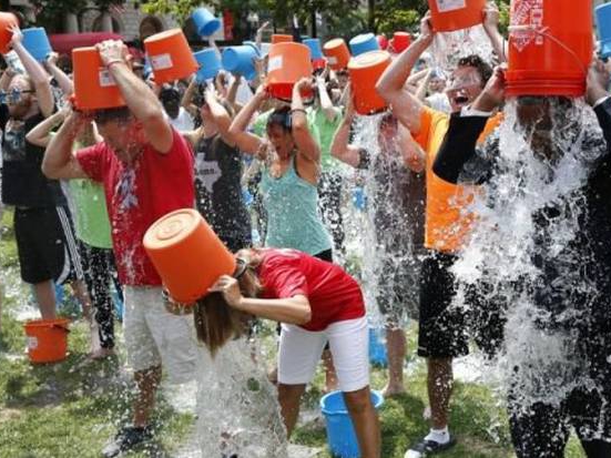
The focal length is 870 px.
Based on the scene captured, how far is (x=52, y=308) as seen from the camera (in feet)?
22.5

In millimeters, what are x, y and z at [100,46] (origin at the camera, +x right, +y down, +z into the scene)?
(-986, -880, 4202)

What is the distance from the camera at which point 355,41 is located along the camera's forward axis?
7.63 m

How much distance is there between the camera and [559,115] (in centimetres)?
281

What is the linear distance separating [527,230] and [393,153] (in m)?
1.94

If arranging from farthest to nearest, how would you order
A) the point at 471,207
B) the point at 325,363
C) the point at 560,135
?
the point at 325,363
the point at 471,207
the point at 560,135

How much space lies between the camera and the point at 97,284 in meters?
6.39

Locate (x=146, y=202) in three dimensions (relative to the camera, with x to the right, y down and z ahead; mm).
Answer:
(-808, -136, 4449)

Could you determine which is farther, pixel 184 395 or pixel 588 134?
pixel 184 395

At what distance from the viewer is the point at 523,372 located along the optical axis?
3.12m

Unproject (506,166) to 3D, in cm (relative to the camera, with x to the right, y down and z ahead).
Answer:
(72, -22, 311)

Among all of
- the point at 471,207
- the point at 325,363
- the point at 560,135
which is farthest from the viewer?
the point at 325,363

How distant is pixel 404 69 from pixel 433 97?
243 centimetres

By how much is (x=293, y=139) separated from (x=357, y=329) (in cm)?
150

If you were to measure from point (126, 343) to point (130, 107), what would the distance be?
1310mm

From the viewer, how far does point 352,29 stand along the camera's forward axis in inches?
1009

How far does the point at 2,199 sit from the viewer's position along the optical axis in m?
6.74

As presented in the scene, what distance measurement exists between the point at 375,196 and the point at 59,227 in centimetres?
279

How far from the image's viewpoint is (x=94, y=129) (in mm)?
5733

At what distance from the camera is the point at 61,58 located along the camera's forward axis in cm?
831

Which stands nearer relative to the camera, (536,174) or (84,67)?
(536,174)

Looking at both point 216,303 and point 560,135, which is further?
point 216,303

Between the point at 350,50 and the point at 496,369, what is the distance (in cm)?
521
